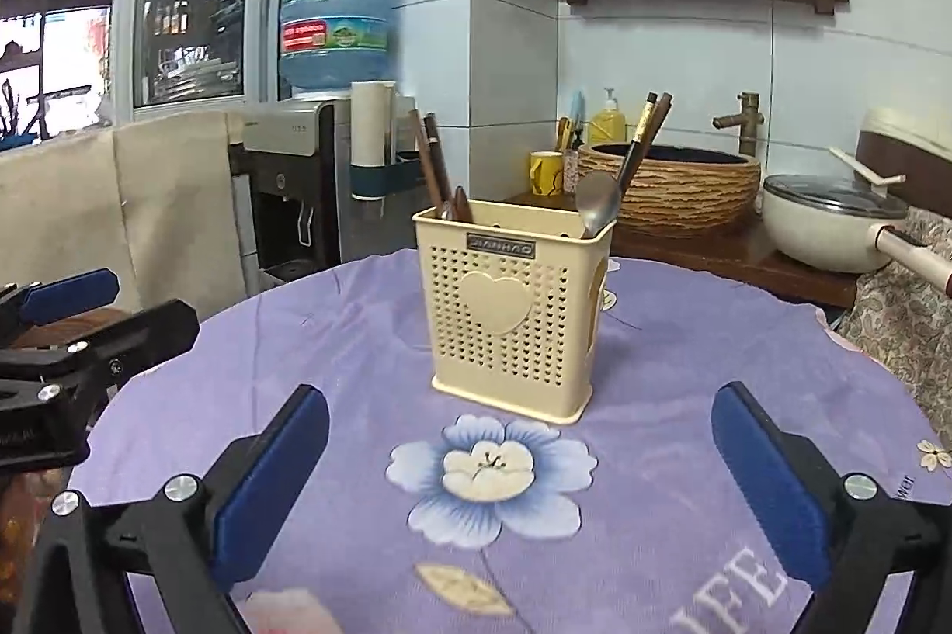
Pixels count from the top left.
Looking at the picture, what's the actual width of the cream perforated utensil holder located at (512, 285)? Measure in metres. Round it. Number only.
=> 0.14
